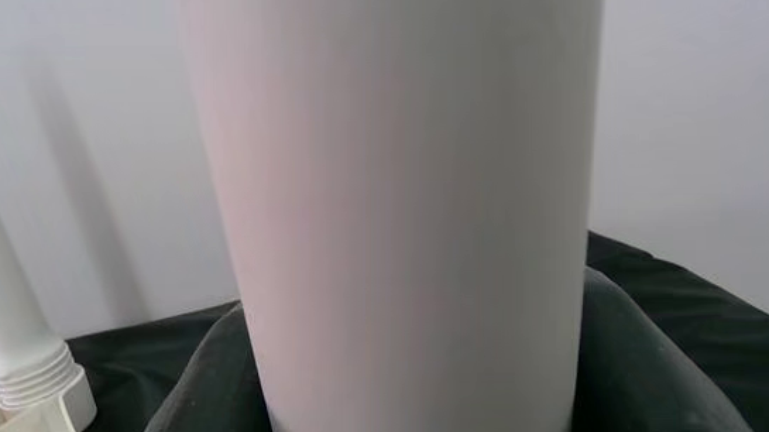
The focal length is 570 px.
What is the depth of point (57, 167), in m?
0.537
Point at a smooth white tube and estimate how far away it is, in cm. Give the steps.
Pixel: (374, 242)
Opposite edges: (232, 248), (583, 248)
Span in pixels = 583 − 232 = 351 px
Actual span ≈ 3.5 cm
Distance = focal length × actual span ÷ span in pixels = 570 × 3.5 ÷ 351 = 5.7 cm
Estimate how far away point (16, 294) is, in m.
0.433
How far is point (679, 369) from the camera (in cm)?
6.0
